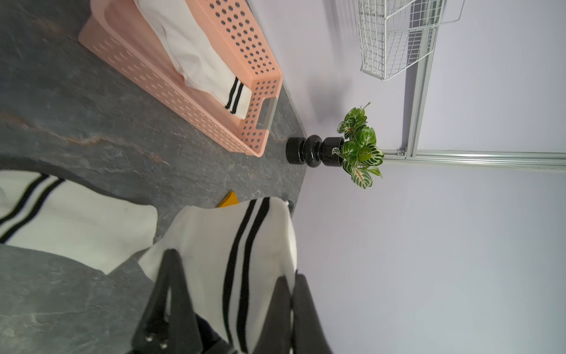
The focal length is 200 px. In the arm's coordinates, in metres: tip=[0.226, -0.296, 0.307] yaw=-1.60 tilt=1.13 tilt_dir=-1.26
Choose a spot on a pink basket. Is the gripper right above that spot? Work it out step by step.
Pink basket: at (118, 21)
Where the gripper would land: (237, 269)
Error right in the image ~ 0.082 m, ignoring height (the point only appears left of the landing spot because of the viewpoint)
Error up in the image ~ 0.208 m
Image right, in the arm's axes = (cos(yaw), sin(yaw)) = (cos(-1.60), sin(-1.60)) = (-0.029, -1.000)
Image up, in the arm's axes = (-sin(yaw), cos(yaw)) = (1.000, -0.029)
Move = error right * image right + error up * image up = 0.082 * (-0.029, -1.000) + 0.208 * (1.000, -0.029) = (0.206, -0.088) m
Goal = tip + move = (0.226, -0.296) + (0.206, -0.088) = (0.432, -0.384) m
Length of the move = sqrt(0.206**2 + (-0.088)**2) = 0.224 m
Lined up (within 0.02 m)? 0.224 >= 0.02, so no
